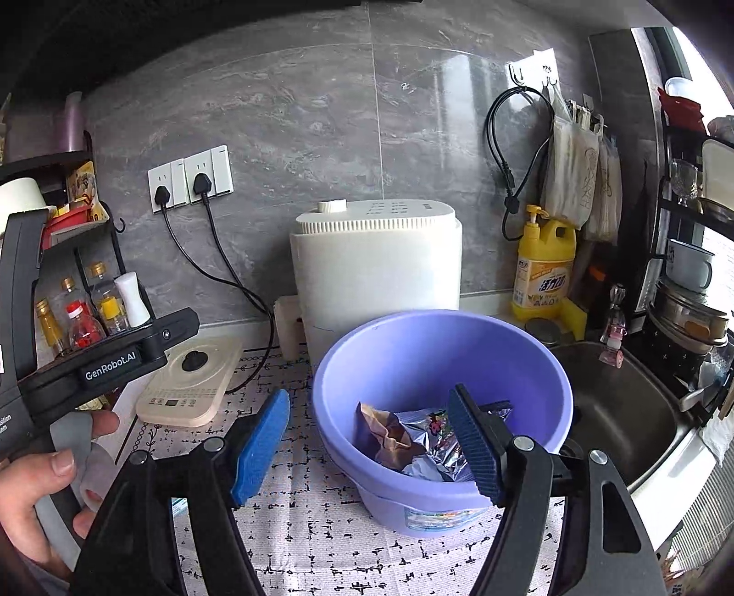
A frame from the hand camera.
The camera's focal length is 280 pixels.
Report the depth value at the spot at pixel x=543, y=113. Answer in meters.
Approximately 0.388 meters.
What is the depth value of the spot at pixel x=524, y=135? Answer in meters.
Approximately 0.415 meters.
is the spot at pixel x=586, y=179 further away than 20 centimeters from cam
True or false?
True.
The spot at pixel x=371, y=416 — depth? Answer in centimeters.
Approximately 25.7 centimeters.
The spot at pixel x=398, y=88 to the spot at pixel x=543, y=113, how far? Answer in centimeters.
Approximately 31.9 centimeters.
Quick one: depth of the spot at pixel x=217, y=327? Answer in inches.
Approximately 20.5 inches.
